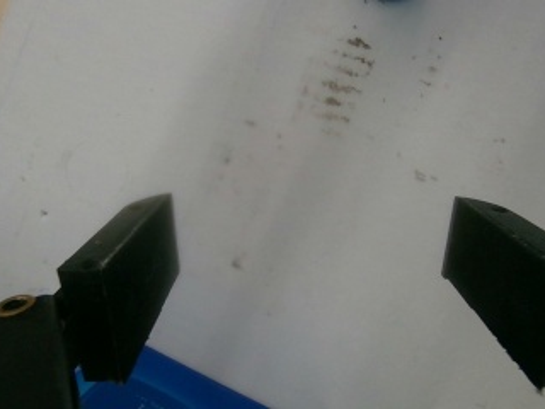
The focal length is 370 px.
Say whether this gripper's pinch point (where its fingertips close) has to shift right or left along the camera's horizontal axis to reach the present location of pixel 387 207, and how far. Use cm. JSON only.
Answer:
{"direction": "right", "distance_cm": 7.0}

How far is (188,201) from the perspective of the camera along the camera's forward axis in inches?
10.72

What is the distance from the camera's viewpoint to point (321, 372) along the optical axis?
0.861 ft

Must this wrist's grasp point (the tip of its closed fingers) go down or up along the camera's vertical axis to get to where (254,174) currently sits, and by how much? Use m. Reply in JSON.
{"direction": "up", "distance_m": 0.029}

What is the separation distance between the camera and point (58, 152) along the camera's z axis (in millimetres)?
283

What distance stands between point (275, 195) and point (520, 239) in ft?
0.65

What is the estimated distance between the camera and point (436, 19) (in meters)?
0.26

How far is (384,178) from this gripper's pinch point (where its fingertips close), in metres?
0.16

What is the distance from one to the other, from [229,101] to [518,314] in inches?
9.17

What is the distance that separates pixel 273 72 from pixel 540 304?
0.23 metres

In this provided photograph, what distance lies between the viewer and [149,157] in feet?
0.91

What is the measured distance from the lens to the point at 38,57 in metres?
0.29

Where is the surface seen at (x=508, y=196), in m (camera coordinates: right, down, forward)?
(0.162, -0.005, 0.252)

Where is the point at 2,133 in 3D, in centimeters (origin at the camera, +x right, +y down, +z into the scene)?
(-21.1, -5.5, 28.8)

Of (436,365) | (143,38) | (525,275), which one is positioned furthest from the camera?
(143,38)

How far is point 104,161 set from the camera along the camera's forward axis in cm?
27.9

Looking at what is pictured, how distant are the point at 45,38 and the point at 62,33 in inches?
0.57

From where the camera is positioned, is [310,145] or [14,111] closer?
[310,145]

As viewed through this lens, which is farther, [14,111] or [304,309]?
[14,111]

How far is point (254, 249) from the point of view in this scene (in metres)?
0.27

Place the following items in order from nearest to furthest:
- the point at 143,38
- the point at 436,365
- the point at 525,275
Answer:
the point at 525,275 < the point at 436,365 < the point at 143,38

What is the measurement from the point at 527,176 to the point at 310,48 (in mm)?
174

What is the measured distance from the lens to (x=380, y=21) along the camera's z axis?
10.25 inches

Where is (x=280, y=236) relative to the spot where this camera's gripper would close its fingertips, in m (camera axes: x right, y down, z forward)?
(-0.005, 0.015, 0.152)

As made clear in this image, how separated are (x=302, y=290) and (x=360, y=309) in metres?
0.04

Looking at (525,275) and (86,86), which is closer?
(525,275)

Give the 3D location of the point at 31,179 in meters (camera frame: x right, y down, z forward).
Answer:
(-0.186, -0.019, 0.285)
